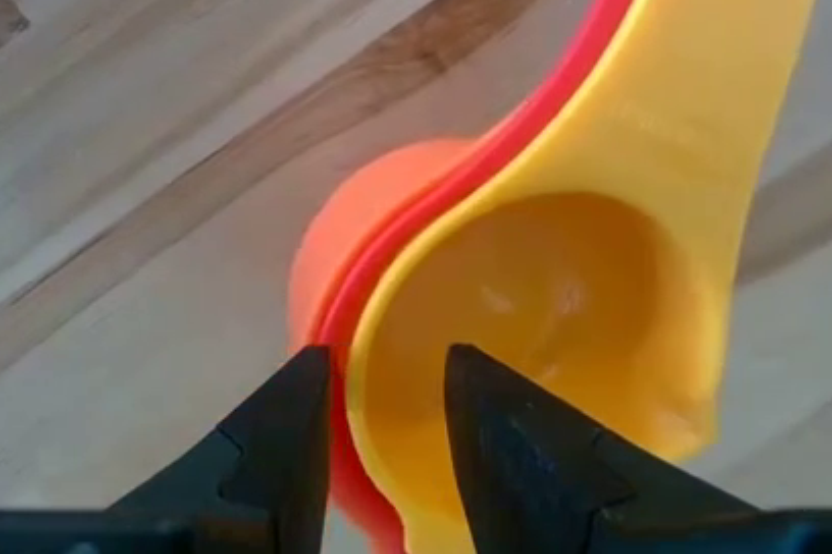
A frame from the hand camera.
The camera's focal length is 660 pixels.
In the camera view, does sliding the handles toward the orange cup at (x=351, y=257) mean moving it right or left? left
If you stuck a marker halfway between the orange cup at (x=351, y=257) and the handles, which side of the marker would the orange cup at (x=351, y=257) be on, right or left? left
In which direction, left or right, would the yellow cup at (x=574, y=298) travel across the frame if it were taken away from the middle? right
